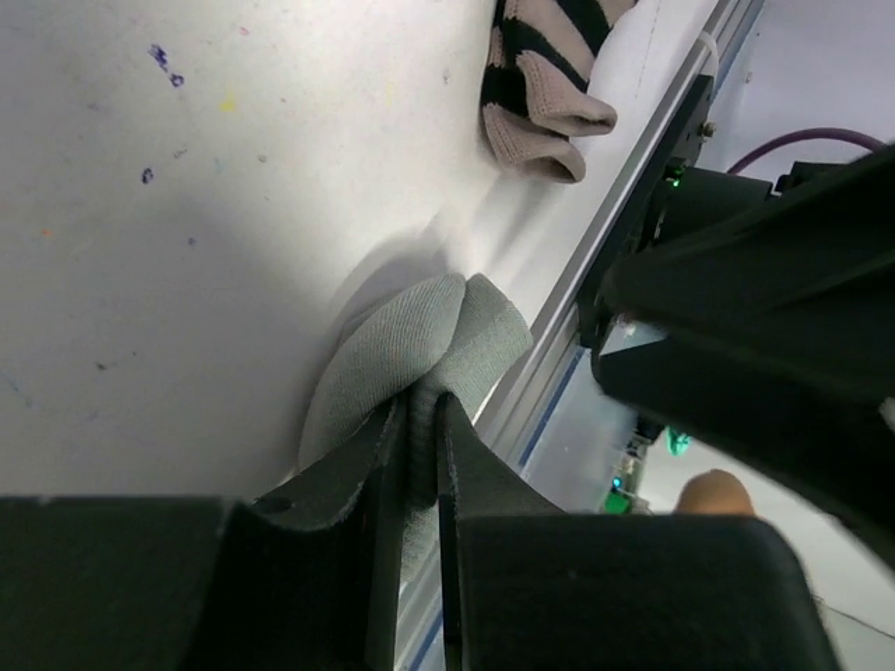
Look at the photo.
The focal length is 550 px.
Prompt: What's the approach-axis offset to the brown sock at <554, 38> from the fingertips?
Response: About 9.1 centimeters.

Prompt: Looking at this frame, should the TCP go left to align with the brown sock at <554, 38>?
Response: No

